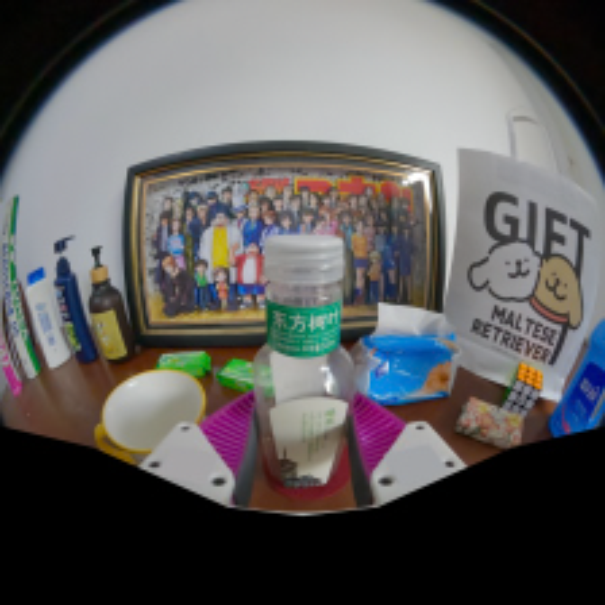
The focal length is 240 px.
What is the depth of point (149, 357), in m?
0.34
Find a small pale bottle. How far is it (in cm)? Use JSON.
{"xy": [303, 374], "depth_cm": 10.4}
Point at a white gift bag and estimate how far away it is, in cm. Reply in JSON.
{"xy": [492, 298], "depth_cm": 25.7}
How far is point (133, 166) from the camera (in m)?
0.28
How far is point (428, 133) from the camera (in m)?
0.38
